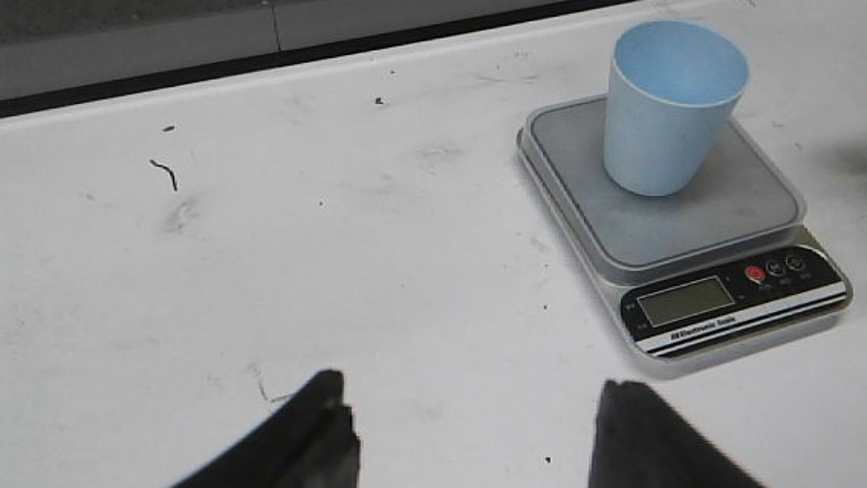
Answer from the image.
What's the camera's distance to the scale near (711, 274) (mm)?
446 millimetres
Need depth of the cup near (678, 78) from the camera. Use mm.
445 millimetres
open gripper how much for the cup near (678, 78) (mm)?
68 millimetres
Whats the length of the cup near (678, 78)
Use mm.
101 millimetres
